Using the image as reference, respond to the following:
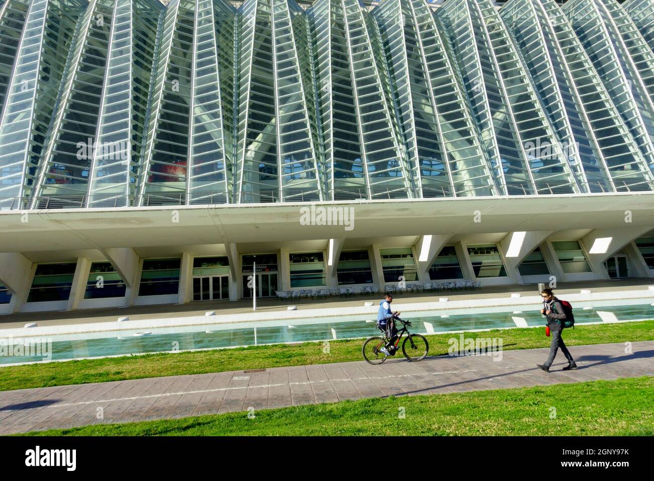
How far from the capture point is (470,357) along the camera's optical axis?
833 cm

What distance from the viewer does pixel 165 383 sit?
24.0 feet

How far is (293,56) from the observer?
29422mm

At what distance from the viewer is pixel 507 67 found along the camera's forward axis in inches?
1223

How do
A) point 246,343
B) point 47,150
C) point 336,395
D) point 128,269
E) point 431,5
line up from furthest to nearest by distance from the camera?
point 431,5 > point 128,269 > point 47,150 > point 246,343 > point 336,395

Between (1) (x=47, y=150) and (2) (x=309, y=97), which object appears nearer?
(1) (x=47, y=150)

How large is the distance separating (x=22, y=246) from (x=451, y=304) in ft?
86.4

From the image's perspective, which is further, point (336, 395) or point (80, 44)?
point (80, 44)

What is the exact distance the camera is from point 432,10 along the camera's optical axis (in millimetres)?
37875

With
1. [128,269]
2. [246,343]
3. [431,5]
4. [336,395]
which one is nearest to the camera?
[336,395]

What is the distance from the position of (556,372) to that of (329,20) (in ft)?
113

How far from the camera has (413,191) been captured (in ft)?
78.6

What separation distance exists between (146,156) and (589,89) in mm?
35089

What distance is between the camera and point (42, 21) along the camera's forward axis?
2755 cm

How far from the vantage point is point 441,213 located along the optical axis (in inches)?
922

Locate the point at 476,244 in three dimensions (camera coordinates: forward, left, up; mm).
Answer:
(33750, -13902, -399)

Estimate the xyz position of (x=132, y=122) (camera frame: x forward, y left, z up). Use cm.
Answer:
(2392, 1288, 779)

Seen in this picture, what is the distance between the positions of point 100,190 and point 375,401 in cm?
2183

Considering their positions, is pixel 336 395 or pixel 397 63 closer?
pixel 336 395

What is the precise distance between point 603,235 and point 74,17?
49123 mm

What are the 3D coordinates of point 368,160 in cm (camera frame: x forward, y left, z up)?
(2547, -288, 564)

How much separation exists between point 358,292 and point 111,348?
776 inches

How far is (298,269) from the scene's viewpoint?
3119cm
